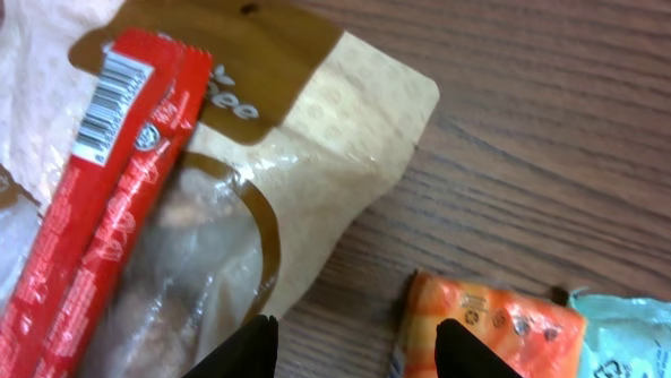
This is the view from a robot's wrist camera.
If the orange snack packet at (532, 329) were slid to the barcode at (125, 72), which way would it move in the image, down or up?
up
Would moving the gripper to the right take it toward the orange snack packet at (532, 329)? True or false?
true
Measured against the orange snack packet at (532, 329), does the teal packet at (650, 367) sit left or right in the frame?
right
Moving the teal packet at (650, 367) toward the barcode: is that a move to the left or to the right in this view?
left
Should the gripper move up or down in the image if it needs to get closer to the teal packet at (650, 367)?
down
